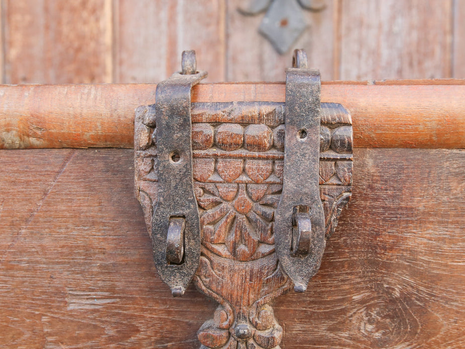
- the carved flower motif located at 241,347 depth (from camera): 0.37 meters
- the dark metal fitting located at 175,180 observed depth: 0.36 meters
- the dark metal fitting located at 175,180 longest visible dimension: 0.19 meters
